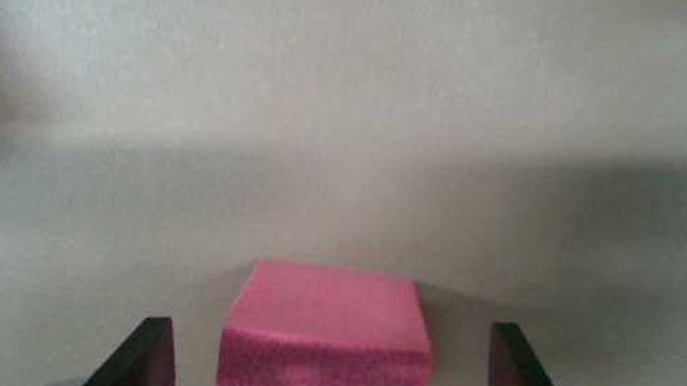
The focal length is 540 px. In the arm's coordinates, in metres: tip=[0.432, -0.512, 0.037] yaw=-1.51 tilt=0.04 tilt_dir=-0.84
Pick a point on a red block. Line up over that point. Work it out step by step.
Red block: at (322, 364)
Going straight down, the gripper lands at: (332, 349)
Error right in the picture ≈ -0.003 m
Error up in the picture ≈ 0.003 m
Picture right, in the arm's axes = (cos(yaw), sin(yaw)) = (cos(-1.51), sin(-1.51)) = (0.061, -0.998)
Picture up, in the arm's axes = (-sin(yaw), cos(yaw)) = (0.998, 0.061)
Move = error right * picture right + error up * picture up = -0.003 * (0.061, -0.998) + 0.003 * (0.998, 0.061) = (0.003, 0.003) m
Goal = tip + move = (0.432, -0.512) + (0.003, 0.003) = (0.435, -0.509) m
Length of the move = sqrt(0.003^2 + 0.003^2) = 0.004 m
Already lined up (within 0.02 m)? 0.004 < 0.02, so yes
